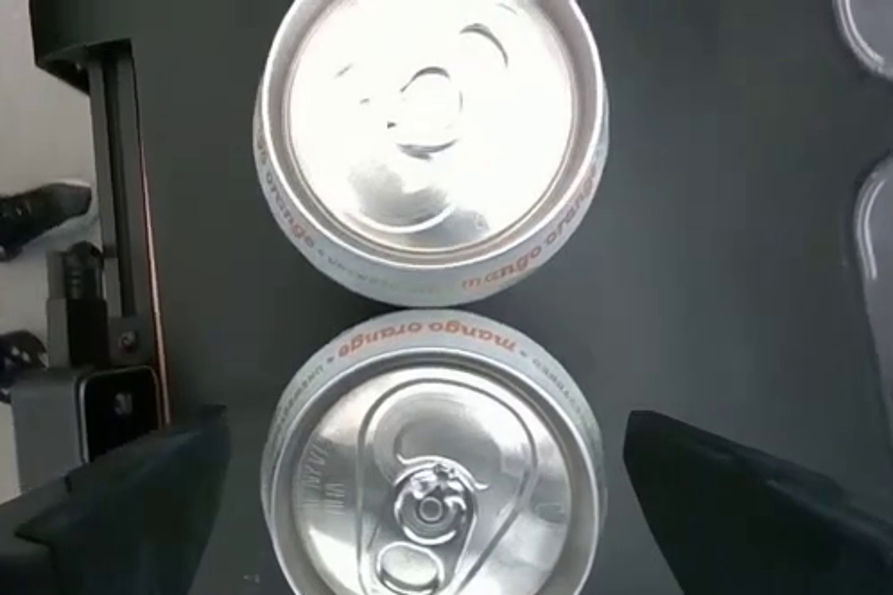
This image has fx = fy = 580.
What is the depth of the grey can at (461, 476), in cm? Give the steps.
Physical size ≈ 5.7 cm
Endpoints: (262, 479), (603, 475)
Size in the image = sqrt((603 - 262)^2 + (479 - 475)^2) = 341 px
Distance from the camera = focal length * physical size / size in the image = 580 * 5.7 / 341 = 9.7 cm
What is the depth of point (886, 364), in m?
0.20
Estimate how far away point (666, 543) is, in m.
0.10
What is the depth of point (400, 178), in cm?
9.2
